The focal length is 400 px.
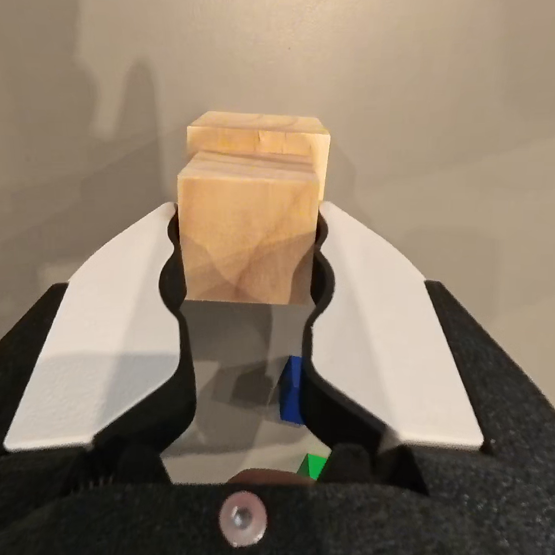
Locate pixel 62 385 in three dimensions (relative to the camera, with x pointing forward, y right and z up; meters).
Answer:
(0.070, -0.038, -0.018)

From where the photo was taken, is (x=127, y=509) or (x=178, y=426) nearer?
(x=127, y=509)

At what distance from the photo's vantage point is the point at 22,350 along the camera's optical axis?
0.075 metres

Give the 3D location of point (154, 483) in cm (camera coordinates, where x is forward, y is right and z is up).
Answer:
(5.9, -1.7, -2.8)

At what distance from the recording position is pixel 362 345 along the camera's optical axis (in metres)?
0.080

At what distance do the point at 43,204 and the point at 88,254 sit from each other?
3.4cm

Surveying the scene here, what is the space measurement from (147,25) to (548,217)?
21.1 cm

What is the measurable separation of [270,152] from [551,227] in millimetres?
156

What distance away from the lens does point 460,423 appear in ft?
0.227

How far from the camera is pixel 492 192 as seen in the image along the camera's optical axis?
200 mm

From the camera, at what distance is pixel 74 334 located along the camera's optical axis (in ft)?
0.258

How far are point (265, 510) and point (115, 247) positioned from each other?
72 mm

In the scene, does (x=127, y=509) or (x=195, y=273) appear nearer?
(x=127, y=509)

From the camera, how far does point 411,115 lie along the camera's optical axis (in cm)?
18.2

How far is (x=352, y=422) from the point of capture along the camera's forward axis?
0.233 feet

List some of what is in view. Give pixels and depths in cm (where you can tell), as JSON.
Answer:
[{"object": "pale wooden cube", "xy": [245, 243], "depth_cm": 11.6}, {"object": "blue block", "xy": [291, 397]}, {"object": "green block", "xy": [313, 465]}]

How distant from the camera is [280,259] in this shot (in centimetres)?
11.9
